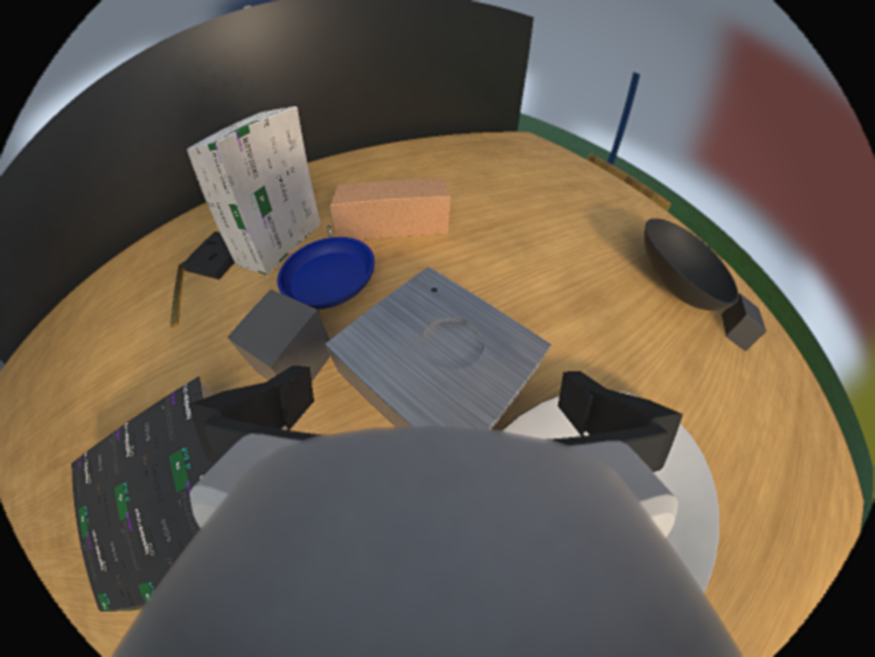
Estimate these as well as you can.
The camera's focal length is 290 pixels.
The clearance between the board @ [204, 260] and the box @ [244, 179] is 0.7 centimeters.
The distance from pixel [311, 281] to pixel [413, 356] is 13.4 centimeters.
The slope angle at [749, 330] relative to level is 89 degrees.
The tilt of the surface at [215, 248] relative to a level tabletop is 1 degree.
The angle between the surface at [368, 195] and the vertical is 88 degrees.
